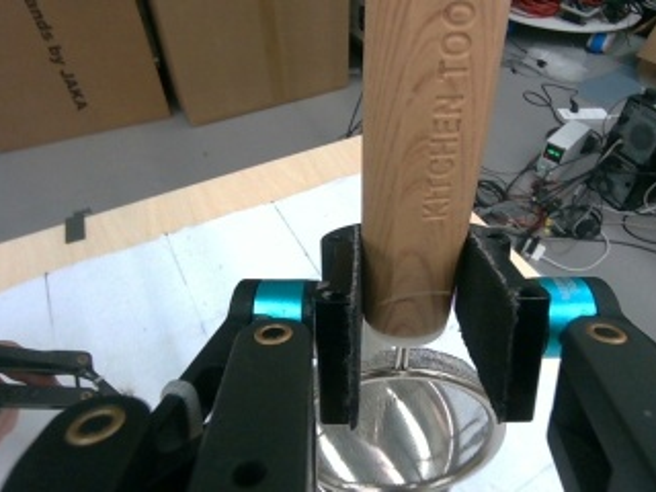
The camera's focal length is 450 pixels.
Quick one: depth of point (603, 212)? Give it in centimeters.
151.5 cm

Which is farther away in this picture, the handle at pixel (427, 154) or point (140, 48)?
point (140, 48)

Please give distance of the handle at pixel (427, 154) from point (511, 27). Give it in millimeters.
3156 mm

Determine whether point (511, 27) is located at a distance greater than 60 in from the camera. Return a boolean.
true

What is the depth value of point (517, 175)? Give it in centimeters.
166.7 cm

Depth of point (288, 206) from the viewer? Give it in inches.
21.9 in

